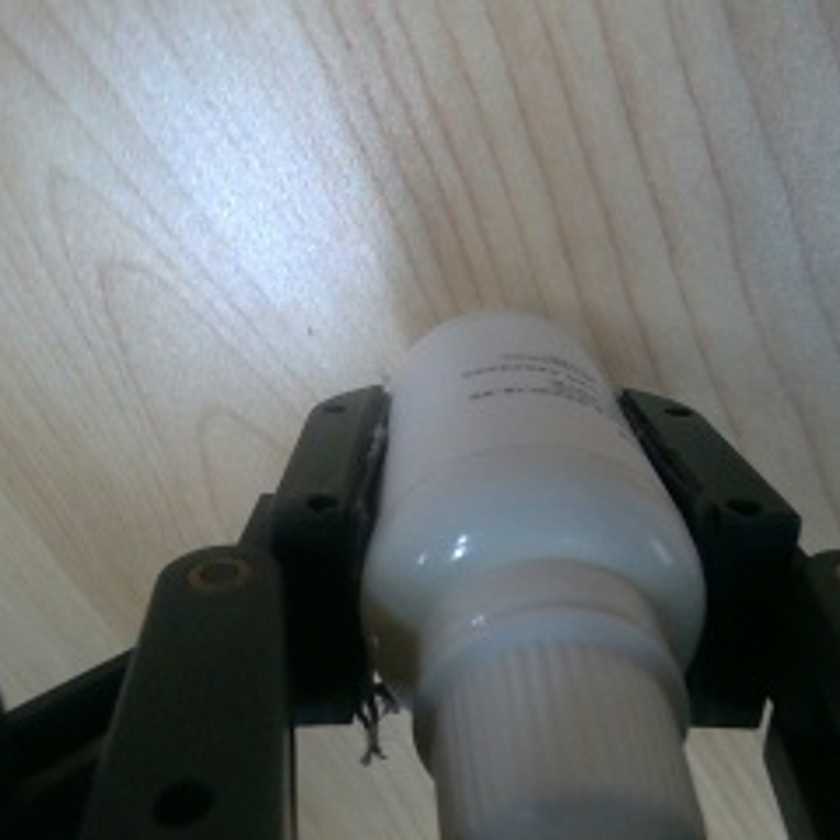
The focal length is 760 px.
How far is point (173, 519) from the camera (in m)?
0.15
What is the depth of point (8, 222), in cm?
12.3
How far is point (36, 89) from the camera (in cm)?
11.4
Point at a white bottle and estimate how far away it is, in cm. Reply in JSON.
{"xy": [533, 568], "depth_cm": 6.7}
